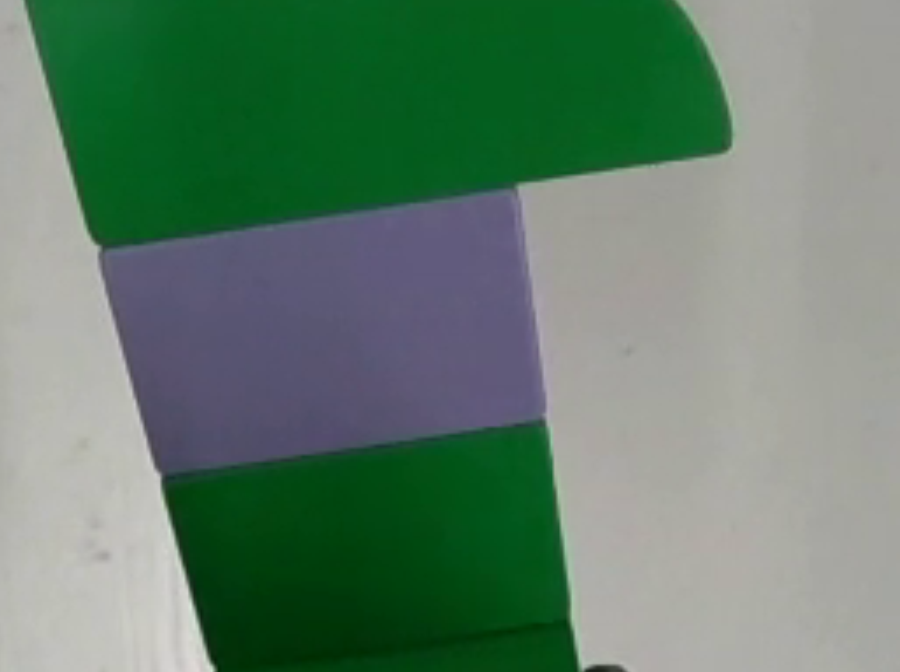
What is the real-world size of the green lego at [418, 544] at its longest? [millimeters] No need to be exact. 32 millimetres
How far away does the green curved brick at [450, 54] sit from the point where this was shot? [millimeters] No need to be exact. 100 millimetres
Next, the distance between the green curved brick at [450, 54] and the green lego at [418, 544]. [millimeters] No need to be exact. 40 millimetres
